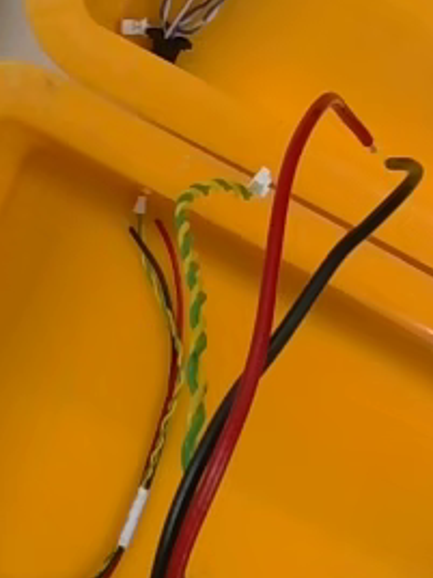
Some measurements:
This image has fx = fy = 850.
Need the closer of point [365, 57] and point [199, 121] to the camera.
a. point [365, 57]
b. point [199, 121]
b.
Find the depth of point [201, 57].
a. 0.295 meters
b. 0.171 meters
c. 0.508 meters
a.
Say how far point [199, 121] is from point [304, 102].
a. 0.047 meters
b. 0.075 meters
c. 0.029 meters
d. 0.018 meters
b.
